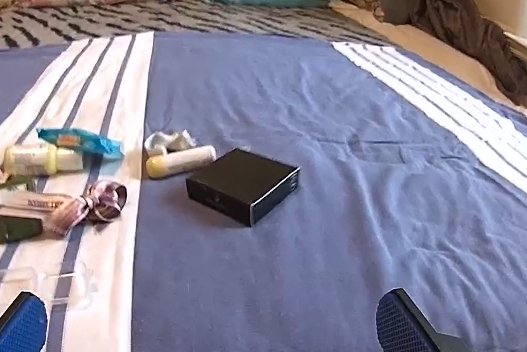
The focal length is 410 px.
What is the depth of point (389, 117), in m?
0.574
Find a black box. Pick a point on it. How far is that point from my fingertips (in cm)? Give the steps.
Where the fingertips would meet: pixel (211, 297), depth ≈ 12.9 cm
Black box: pixel (243, 185), depth ≈ 33.7 cm
Forward = object depth − fingertip depth = 33.7 − 12.9 = 20.8 cm
Right of the fingertips ≈ 2.9 cm
Down from the fingertips ≈ -3.6 cm
Straight-line distance = √(forward² + right² + down²) = √(20.8² + 2.9² + (-3.6)²) = 21.3 cm
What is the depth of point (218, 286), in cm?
26.8
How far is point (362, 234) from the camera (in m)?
0.314
